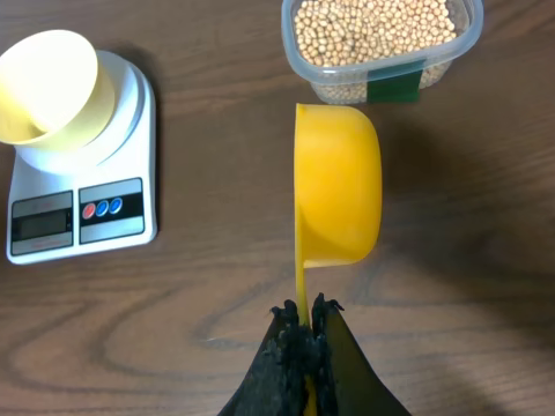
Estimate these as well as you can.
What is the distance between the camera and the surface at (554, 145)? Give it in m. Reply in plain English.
In this image, the depth of the surface at (554, 145) is roughly 0.306 m.
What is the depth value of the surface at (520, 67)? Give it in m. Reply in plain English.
The surface at (520, 67) has a depth from the camera of 0.336 m.
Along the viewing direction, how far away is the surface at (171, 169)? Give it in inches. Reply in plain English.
From the viewpoint of this photo, the surface at (171, 169) is 15.0 in away.
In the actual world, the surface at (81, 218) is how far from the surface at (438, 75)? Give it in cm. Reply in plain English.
The surface at (81, 218) and the surface at (438, 75) are 35.8 cm apart.
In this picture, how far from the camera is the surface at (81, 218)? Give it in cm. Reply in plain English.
Along the camera's viewing axis, the surface at (81, 218) is 36.3 cm out.
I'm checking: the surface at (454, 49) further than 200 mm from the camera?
yep
